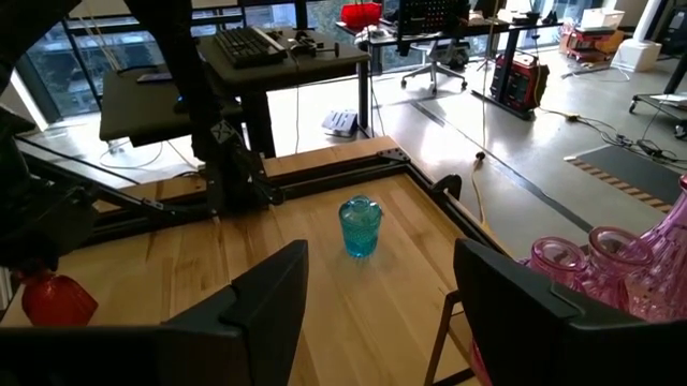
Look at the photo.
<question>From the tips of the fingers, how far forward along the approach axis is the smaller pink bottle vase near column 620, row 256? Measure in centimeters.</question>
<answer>10.5cm.</answer>
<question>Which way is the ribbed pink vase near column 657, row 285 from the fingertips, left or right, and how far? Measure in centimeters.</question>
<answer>22.6cm right.</answer>
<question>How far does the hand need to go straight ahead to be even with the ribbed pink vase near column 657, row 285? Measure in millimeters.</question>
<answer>129mm.</answer>
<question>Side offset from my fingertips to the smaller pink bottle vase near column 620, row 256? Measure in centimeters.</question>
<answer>17.0cm right.</answer>
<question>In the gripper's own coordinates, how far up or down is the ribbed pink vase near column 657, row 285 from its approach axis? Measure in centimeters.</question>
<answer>10.5cm down.</answer>
